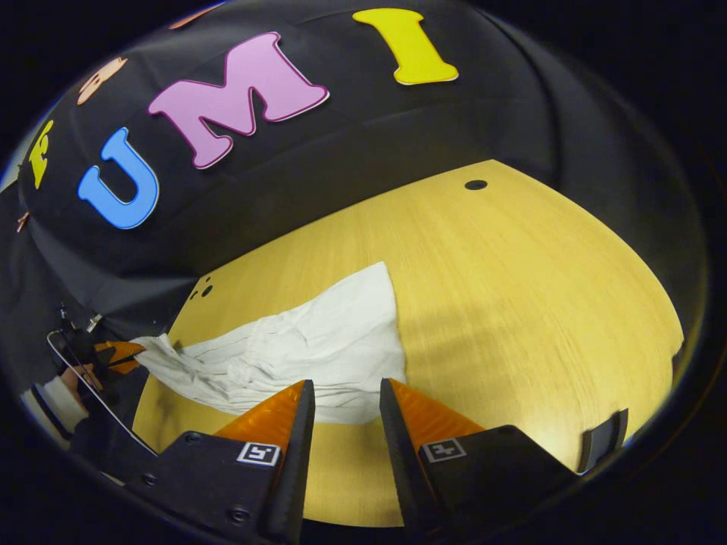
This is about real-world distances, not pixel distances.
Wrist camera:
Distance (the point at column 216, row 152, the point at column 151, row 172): 7.9 inches
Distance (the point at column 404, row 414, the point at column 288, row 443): 2.2 inches
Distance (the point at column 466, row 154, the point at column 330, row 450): 31.5 inches
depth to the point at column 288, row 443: 2.8 inches
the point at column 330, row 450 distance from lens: 7.8 inches
